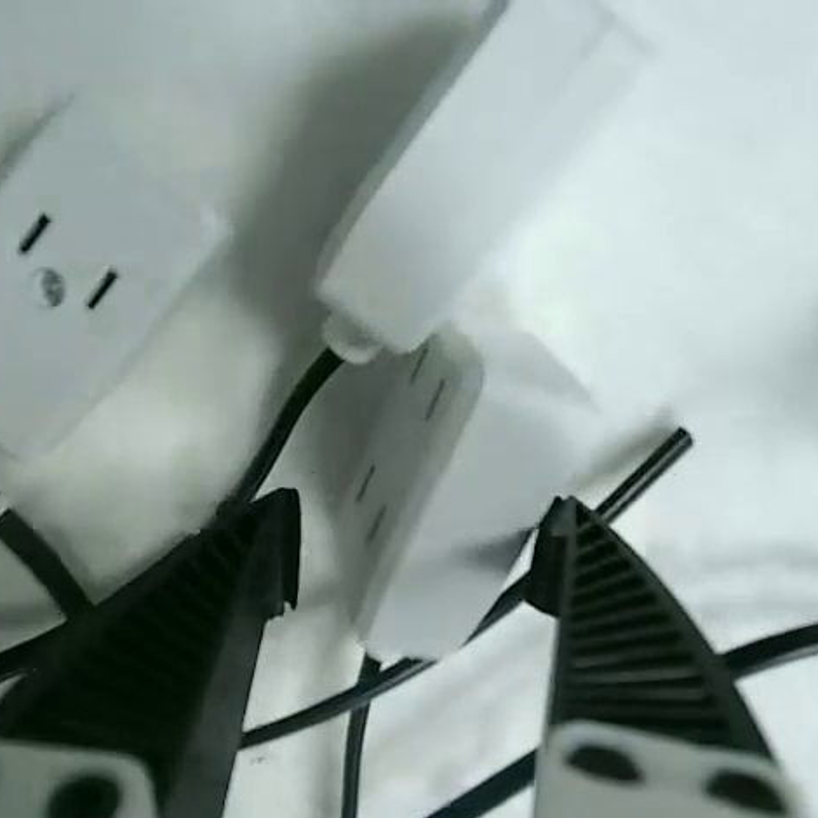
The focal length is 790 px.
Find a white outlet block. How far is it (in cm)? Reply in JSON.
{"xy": [484, 430], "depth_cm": 11.1}
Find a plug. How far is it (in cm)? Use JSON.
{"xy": [54, 282], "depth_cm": 11.5}
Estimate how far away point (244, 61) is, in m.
0.126
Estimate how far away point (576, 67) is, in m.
0.096
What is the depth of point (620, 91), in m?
0.096
